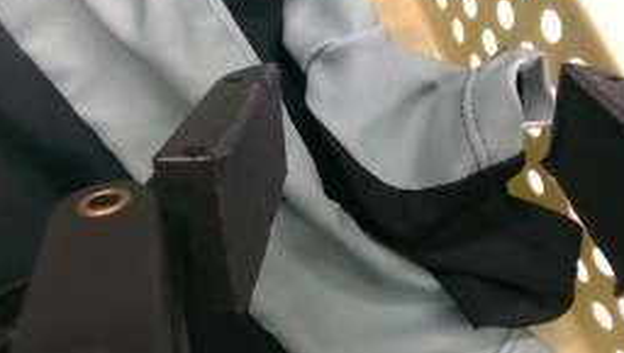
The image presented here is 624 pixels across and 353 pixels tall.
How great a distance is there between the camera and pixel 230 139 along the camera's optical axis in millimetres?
80

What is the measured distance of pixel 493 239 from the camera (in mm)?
141

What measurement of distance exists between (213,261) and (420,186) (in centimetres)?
6.6

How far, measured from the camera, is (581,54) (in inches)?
4.76

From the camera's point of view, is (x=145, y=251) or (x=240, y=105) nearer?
(x=145, y=251)

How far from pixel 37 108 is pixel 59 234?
0.245ft

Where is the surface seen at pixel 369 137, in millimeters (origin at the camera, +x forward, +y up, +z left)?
(136, 10, -15)

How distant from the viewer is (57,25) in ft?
0.431

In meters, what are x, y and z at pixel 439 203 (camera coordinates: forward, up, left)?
(0.127, -0.007, -0.031)

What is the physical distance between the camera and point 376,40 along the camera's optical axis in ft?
0.444

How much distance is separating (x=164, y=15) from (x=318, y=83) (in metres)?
0.040

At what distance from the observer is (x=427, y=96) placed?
0.140 meters

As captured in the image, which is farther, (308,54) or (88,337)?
(308,54)

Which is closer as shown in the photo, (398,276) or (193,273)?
(193,273)

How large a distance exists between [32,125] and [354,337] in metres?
0.093

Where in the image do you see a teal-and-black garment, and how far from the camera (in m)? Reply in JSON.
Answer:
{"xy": [388, 108], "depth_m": 0.138}

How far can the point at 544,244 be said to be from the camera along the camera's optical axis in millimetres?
142

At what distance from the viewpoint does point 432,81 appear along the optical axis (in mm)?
143
